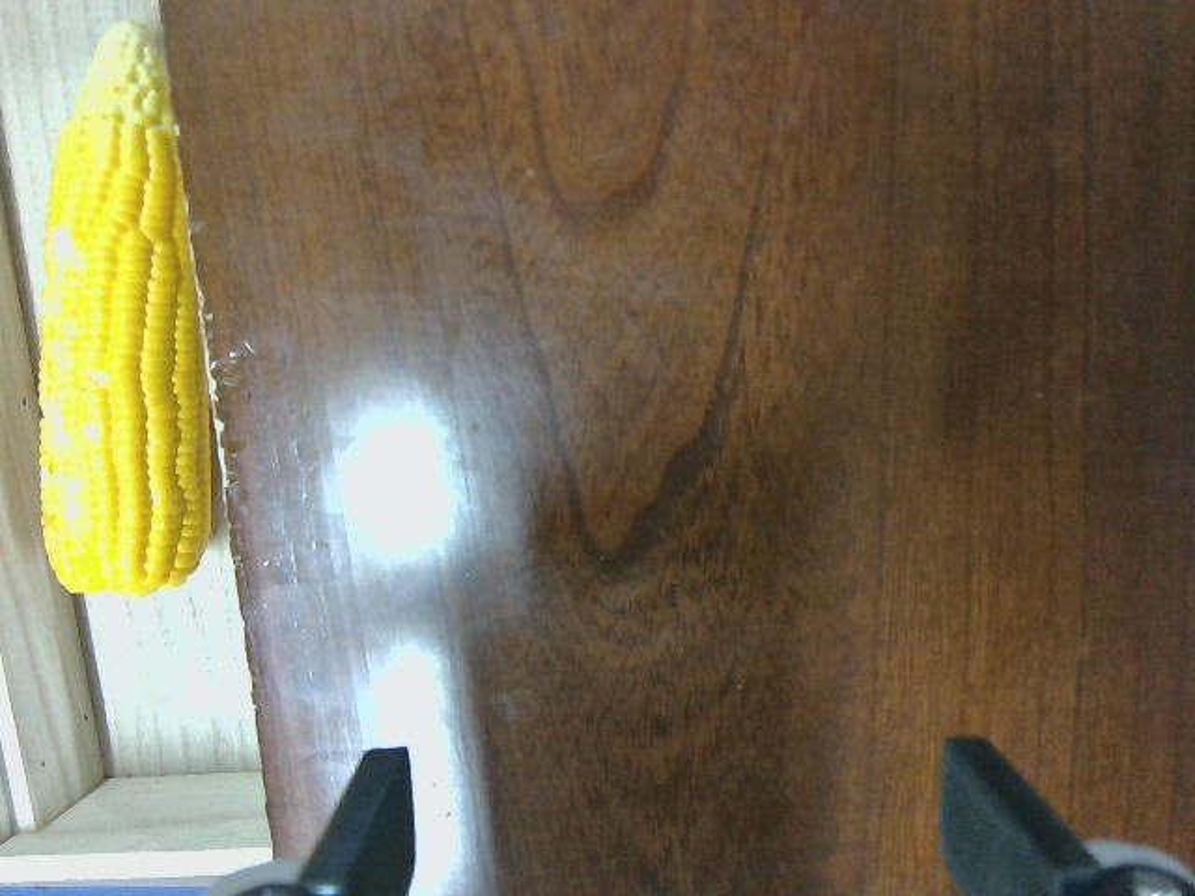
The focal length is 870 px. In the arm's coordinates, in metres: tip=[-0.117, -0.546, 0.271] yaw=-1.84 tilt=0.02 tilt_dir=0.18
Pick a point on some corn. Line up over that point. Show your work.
Corn: pixel (122, 327)
Where the gripper would land: (654, 647)
Error right in the picture ≈ -0.160 m
Error up in the picture ≈ 0.089 m
Picture right, in the arm's axes = (cos(yaw), sin(yaw)) = (cos(-1.84), sin(-1.84)) = (-0.266, -0.964)
Picture up, in the arm's axes = (-sin(yaw), cos(yaw)) = (0.964, -0.266)
Move = error right × picture right + error up × picture up = -0.160 × (-0.266, -0.964) + 0.089 × (0.964, -0.266) = (0.128, 0.131) m
Goal = tip + move = (-0.117, -0.546) + (0.128, 0.131) = (0.011, -0.415) m
Distance to move = √(0.128² + 0.131²) = 0.183 m
Lined up before the move (within 0.02 m)? 0.183 ≥ 0.02, so no
